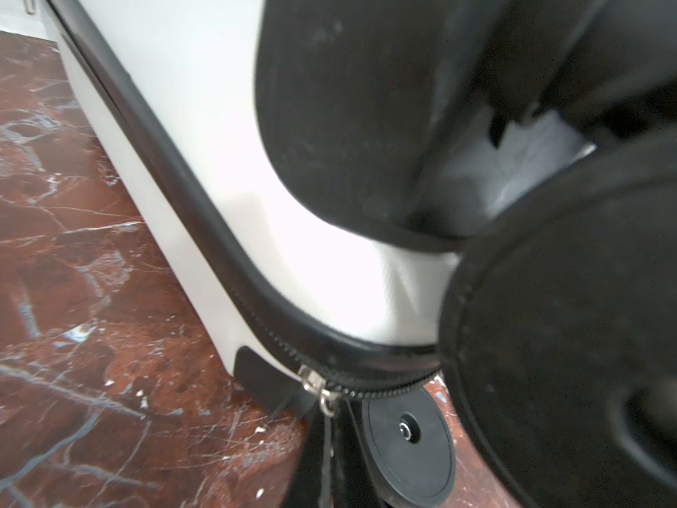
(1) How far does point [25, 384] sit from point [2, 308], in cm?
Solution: About 4.4 centimetres.
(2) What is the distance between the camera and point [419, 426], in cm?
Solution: About 14.1 centimetres.
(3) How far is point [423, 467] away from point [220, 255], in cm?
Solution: About 12.5 centimetres.
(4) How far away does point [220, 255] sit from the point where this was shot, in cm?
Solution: About 9.0 centimetres.
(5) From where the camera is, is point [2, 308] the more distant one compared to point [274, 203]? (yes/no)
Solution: Yes.
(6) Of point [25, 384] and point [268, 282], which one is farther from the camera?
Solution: Point [25, 384].
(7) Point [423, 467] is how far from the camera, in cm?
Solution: About 13.1 centimetres.
